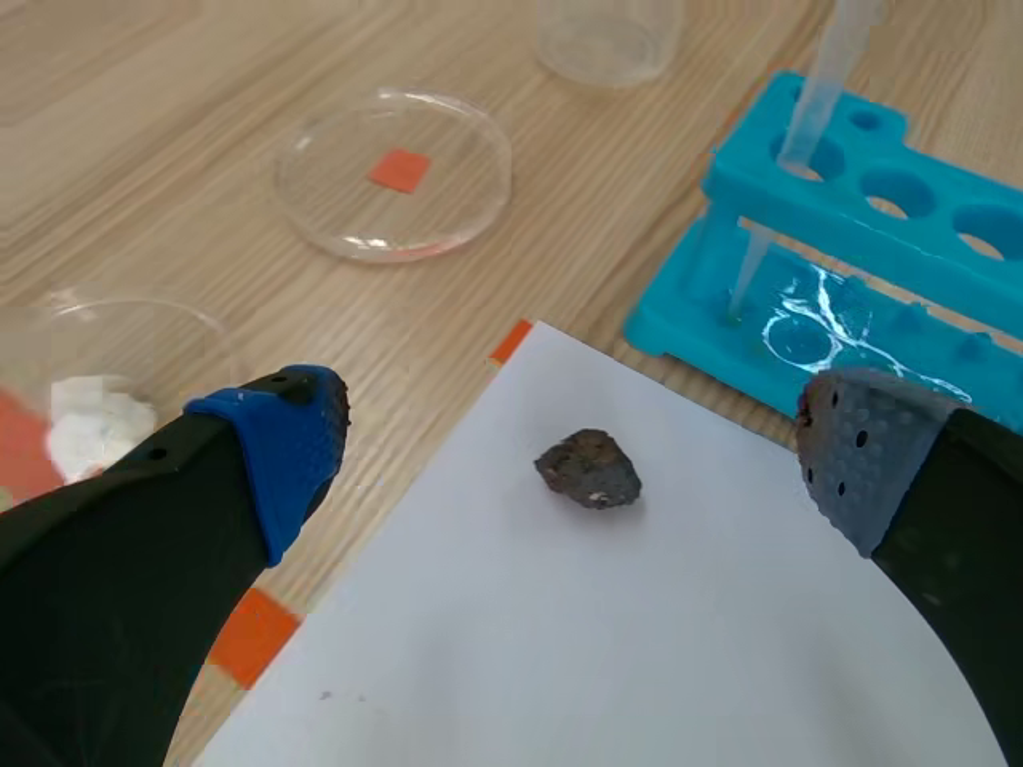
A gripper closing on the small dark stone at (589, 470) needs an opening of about 2.1 cm.
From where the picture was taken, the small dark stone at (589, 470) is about 16.5 cm away.
